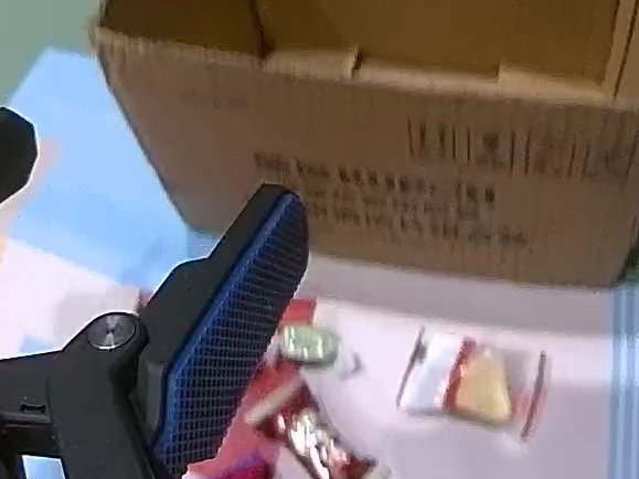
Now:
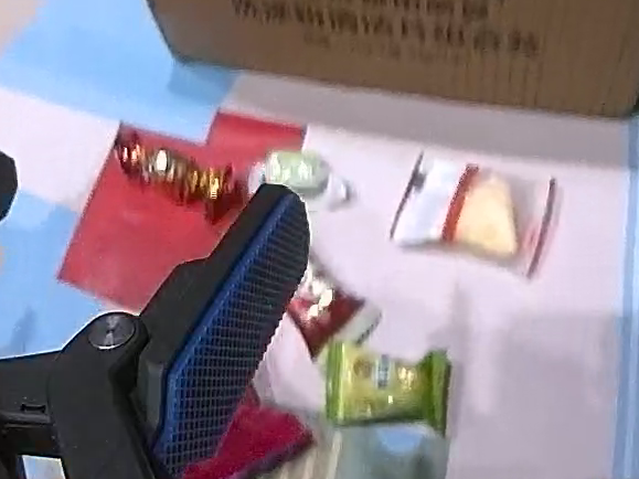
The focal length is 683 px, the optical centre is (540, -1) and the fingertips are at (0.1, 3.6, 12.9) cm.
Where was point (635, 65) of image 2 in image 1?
[617, 249]
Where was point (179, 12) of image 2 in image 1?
[191, 194]
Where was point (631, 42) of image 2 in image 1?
[612, 234]
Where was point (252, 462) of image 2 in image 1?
out of view
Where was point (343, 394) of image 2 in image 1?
out of view
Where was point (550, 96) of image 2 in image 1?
[540, 272]
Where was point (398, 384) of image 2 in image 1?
out of view
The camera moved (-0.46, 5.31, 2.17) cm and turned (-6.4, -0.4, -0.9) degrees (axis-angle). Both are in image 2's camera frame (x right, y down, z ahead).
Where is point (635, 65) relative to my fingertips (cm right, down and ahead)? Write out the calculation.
Same point in image 1: (617, 249)
Lens distortion: too large to triangulate
Estimated depth ≈ 27.6 cm
Right of the camera = (x − centre x) × depth ÷ focal length = (635 − 540) × 27.6 ÷ 683 = 3.8 cm
Down from the camera = (y − centre y) × depth ÷ focal length = (65 − (-1)) × 27.6 ÷ 683 = 2.7 cm
From the fingertips = (right, down, depth) − fingertips = (3.8, 2.7, 27.6) − (0.1, 3.6, 12.9) = (3.7, -0.9, 14.7) cm
Would the fingertips close on that exact spot? no
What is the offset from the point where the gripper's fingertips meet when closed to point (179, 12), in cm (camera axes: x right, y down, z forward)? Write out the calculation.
Same point in image 1: (191, 194)
Lens distortion: too large to triangulate
Estimated depth ≈ 27.6 cm
Right of the camera ≈ -16.2 cm
Down from the camera ≈ 0.6 cm
From the fingertips = (right, down, depth) − fingertips = (-16.2, 0.6, 27.6) − (0.1, 3.6, 12.9) = (-16.3, -3.0, 14.7) cm
Would the fingertips close on that exact spot? no
